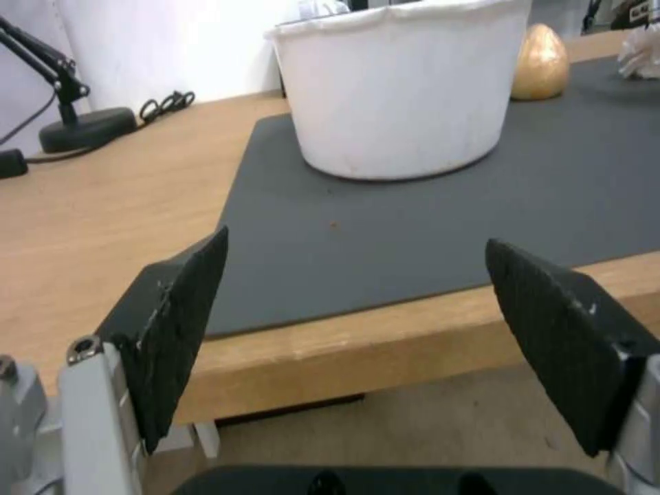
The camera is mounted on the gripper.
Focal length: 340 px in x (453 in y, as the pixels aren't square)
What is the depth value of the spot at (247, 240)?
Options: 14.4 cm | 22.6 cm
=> 22.6 cm
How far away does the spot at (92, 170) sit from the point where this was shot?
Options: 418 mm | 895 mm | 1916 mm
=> 418 mm
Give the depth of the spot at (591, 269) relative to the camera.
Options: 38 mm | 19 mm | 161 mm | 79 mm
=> 161 mm
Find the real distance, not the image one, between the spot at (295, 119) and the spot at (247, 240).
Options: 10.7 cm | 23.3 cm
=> 10.7 cm
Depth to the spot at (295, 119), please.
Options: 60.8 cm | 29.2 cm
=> 29.2 cm
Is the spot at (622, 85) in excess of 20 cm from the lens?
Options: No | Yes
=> Yes
